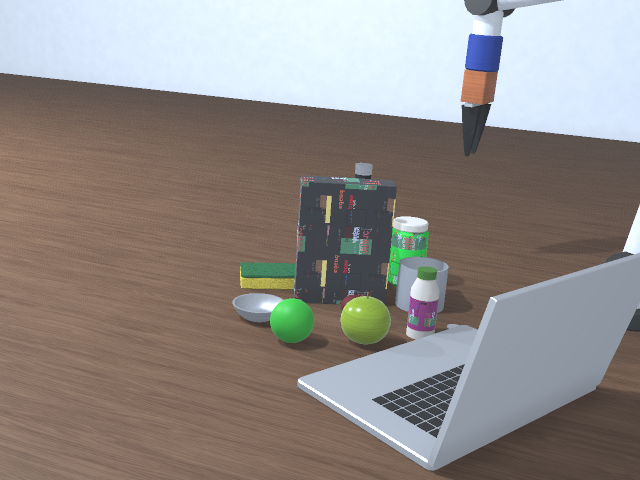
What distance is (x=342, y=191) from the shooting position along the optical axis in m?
1.220

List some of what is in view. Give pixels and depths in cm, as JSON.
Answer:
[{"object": "jar", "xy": [407, 242], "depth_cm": 135.3}, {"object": "ball", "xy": [292, 320], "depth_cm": 107.5}]

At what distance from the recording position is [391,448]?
850 millimetres

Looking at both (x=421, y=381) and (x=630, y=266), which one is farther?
(x=421, y=381)

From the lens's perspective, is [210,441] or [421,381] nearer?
[210,441]

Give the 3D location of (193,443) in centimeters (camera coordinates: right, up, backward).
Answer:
(-14.3, -23.0, -83.2)

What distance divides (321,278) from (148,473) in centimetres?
55.2

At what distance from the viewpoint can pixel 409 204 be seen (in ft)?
6.727

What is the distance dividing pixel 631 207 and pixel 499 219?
0.528m

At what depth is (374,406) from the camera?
917 mm

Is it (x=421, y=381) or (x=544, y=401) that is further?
(x=421, y=381)

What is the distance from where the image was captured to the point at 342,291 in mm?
1271

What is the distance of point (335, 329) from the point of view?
1172 mm

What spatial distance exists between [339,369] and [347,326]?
0.342ft

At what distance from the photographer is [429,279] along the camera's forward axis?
113.3 centimetres

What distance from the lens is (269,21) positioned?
4.271 metres

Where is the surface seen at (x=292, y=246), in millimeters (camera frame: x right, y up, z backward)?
(-59, -14, -1591)

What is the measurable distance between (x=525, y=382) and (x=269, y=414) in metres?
0.309
